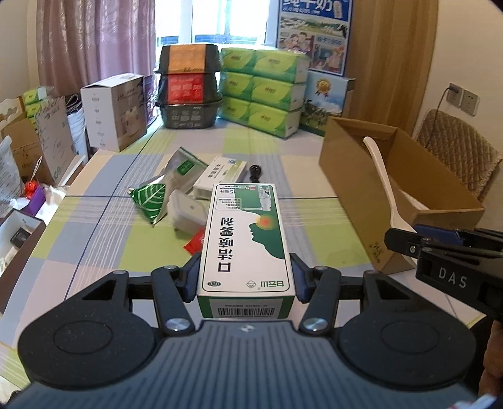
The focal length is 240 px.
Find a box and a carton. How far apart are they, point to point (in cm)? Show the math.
Box: pixel (245, 271), depth ≈ 13.0 cm
Carton: pixel (414, 172), depth ≈ 45.8 cm
Difference in the image plane ≈ 41.9 cm
Depth difference = 45.8 − 13.0 = 32.8 cm
Total distance = √(difference in the image plane² + depth difference²) = √(41.9² + 32.8²) = 53.2 cm
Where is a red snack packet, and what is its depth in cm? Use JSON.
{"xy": [196, 240], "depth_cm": 32.5}
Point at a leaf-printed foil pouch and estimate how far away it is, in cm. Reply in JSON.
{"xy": [184, 168], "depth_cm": 44.4}
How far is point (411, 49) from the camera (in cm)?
65.1
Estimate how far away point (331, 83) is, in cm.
60.8
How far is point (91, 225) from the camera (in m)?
0.354
